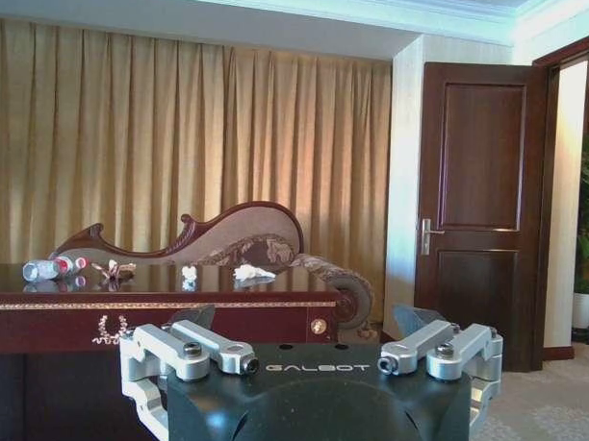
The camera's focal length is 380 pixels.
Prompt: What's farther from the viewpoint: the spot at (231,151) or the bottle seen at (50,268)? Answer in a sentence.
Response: Seen from the camera, of the spot at (231,151) and the bottle seen at (50,268) the further one is the spot at (231,151).

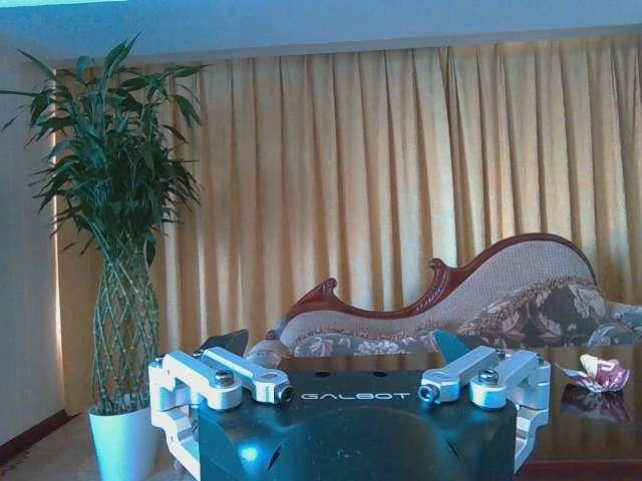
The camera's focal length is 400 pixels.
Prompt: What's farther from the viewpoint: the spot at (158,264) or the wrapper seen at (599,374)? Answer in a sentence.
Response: Seen from the camera, of the spot at (158,264) and the wrapper seen at (599,374) the further one is the spot at (158,264).

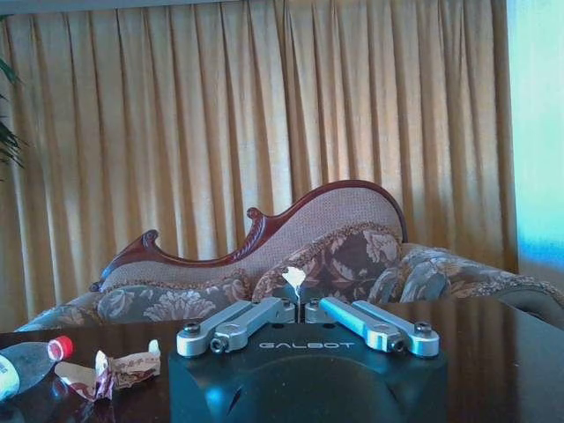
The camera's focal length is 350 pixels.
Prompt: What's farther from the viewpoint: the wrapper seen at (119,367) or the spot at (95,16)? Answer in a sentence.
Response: Seen from the camera, of the wrapper seen at (119,367) and the spot at (95,16) the further one is the spot at (95,16).

